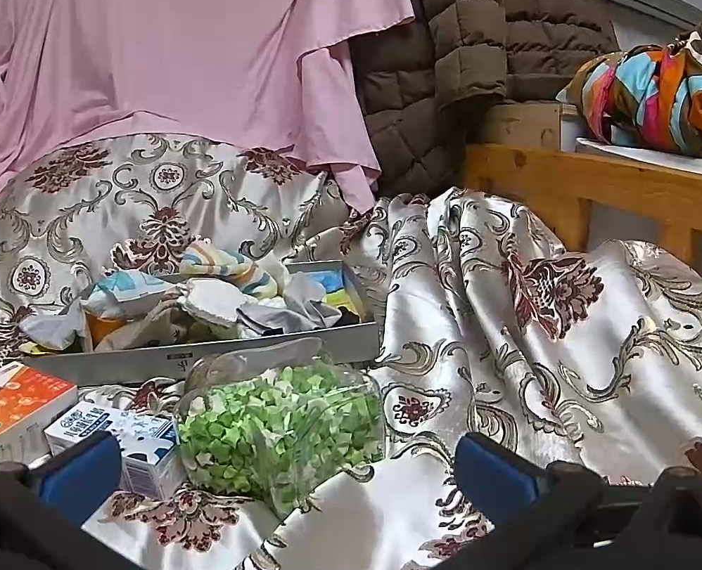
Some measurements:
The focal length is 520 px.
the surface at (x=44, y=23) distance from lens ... 986 mm.
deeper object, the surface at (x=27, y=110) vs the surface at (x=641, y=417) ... The surface at (x=27, y=110).
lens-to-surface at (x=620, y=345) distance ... 344 mm.
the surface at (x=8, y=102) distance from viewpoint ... 980 mm.
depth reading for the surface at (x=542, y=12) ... 872 mm.
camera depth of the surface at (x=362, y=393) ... 335 mm.
